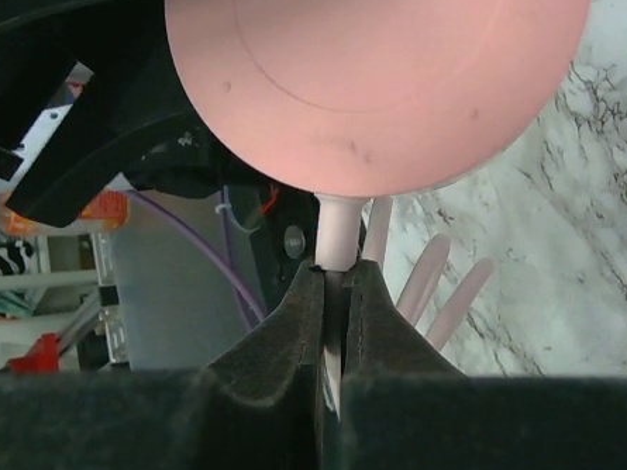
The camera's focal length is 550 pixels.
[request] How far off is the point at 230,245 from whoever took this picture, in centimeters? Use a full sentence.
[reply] From the viewpoint of this photo, the point at 230,245 is 59.8 centimeters away.
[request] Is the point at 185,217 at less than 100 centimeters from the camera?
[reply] yes
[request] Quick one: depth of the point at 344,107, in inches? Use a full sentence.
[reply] The depth of the point at 344,107 is 4.7 inches.
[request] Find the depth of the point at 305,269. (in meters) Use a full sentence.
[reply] In camera coordinates, the point at 305,269 has a depth of 0.133 meters.
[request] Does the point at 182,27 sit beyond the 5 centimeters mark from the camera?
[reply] yes
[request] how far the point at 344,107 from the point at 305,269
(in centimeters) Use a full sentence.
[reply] The distance separating the point at 344,107 and the point at 305,269 is roughly 3.9 centimeters.
